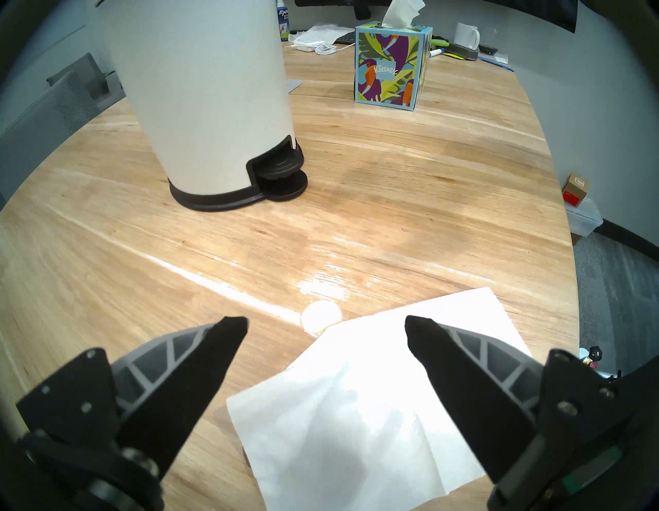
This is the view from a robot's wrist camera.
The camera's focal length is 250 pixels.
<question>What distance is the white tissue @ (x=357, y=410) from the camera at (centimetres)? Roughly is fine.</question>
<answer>I'd estimate 16 cm.</answer>
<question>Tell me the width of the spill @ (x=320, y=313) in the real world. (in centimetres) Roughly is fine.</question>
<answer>Close to 3 cm.</answer>
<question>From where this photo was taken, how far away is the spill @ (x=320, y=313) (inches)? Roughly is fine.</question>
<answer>8 in.</answer>
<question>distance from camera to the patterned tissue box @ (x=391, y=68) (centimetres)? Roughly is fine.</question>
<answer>Roughly 38 cm.</answer>
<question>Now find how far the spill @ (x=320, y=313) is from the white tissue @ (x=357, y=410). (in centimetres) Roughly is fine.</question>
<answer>I get 8 cm.</answer>
